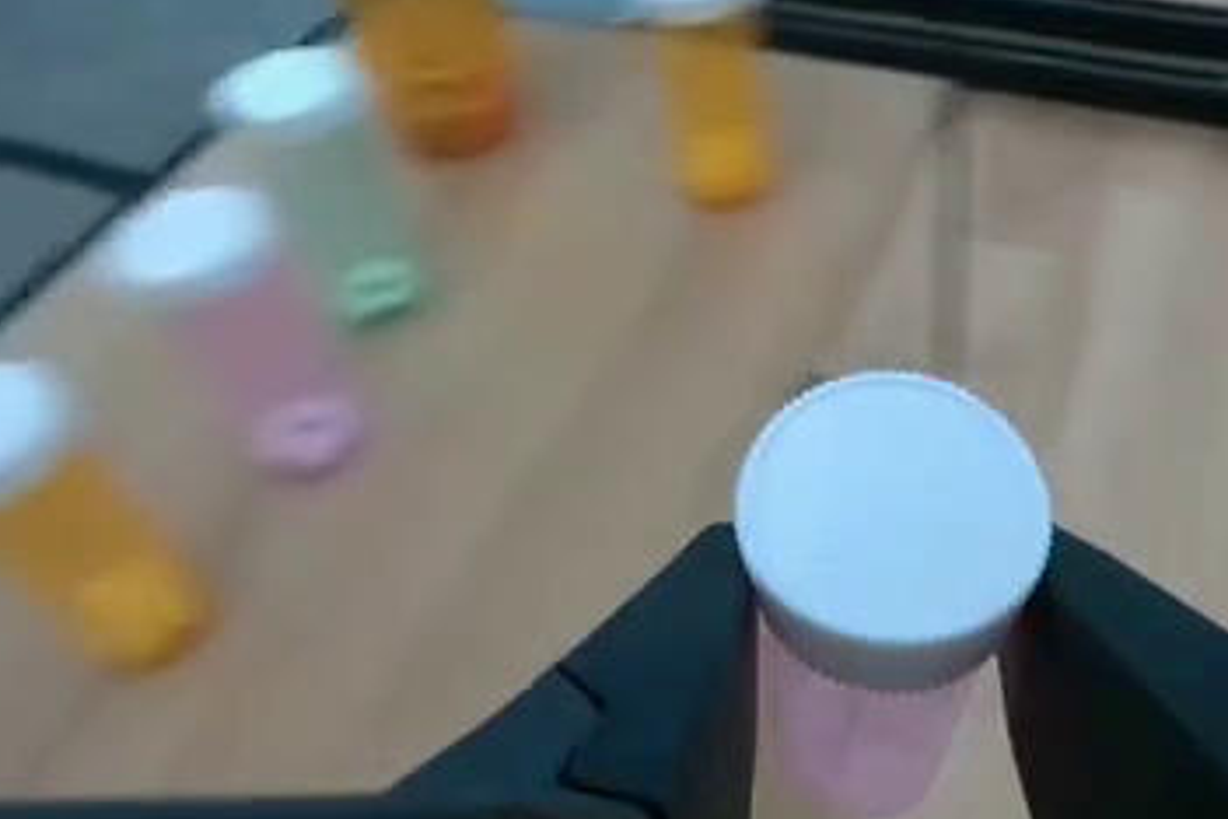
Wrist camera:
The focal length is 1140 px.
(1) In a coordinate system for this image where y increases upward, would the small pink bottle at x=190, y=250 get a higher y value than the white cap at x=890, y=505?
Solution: yes
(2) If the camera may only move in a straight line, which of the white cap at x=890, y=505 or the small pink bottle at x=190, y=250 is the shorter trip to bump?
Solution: the white cap
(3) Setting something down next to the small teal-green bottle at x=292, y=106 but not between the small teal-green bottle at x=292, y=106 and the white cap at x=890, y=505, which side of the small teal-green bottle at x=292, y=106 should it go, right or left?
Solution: left
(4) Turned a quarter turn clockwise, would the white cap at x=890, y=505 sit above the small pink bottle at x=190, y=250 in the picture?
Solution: no
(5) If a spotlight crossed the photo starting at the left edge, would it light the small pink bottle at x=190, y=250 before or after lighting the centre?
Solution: before
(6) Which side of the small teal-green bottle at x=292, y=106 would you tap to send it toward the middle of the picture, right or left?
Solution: left
